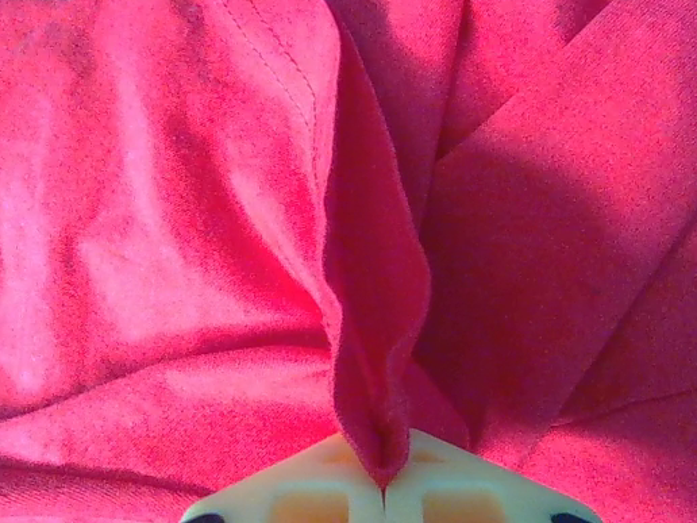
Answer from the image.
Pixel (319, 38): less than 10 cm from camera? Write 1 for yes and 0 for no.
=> 0
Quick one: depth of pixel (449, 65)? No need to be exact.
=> 13 cm
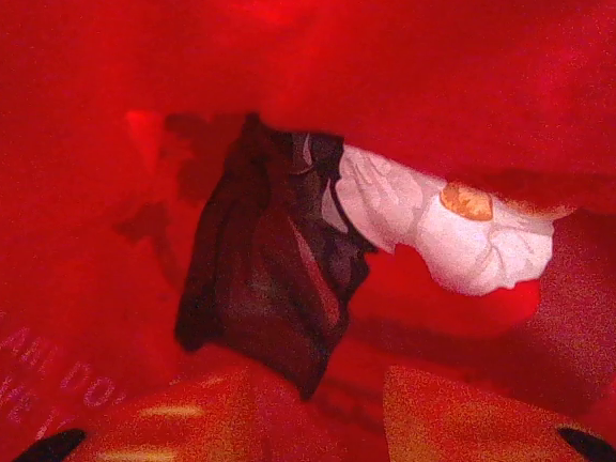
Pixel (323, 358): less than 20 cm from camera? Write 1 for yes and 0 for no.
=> 1
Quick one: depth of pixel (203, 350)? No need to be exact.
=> 14 cm
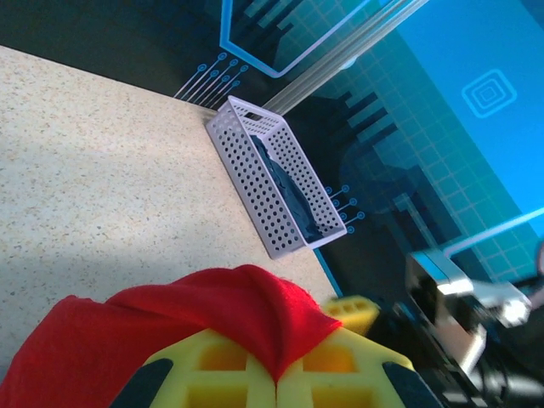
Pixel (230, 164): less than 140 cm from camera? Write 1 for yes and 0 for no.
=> 1
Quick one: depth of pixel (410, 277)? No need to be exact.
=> 25 cm
